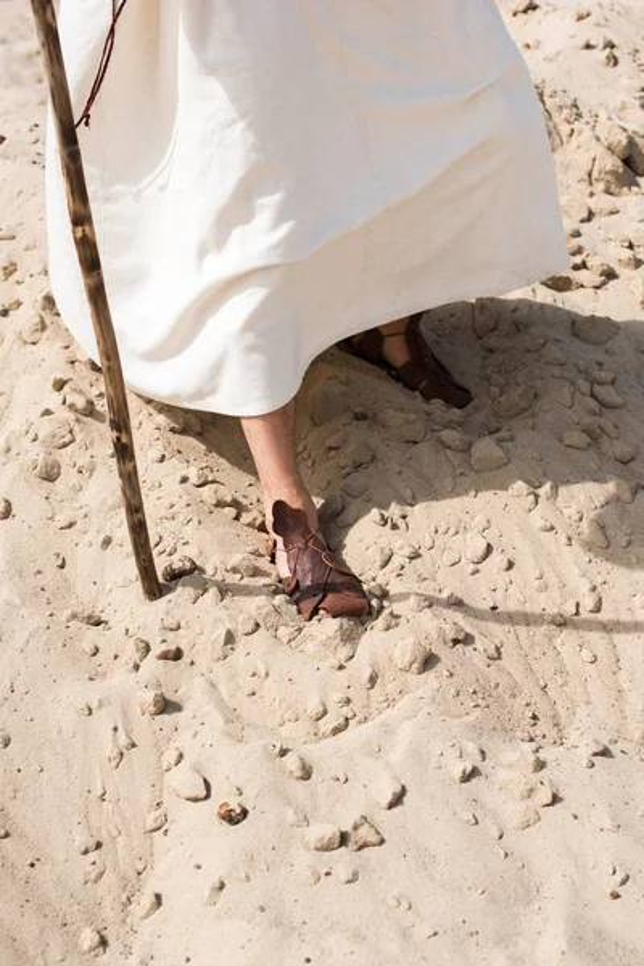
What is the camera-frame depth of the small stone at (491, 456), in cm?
276.8
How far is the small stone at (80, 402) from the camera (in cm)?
294.3
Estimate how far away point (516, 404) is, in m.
2.971
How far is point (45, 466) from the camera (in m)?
2.809
